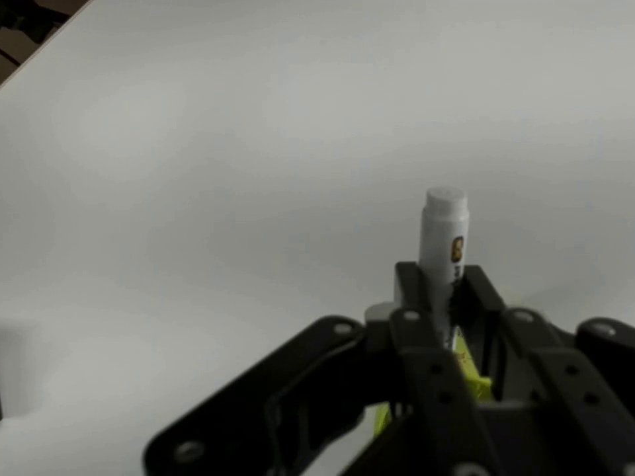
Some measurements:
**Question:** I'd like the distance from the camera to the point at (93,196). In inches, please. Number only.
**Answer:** 14.6

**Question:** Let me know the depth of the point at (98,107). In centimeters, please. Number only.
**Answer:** 35.4

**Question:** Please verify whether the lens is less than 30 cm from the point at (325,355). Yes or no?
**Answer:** yes

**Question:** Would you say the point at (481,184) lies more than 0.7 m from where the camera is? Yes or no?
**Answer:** no

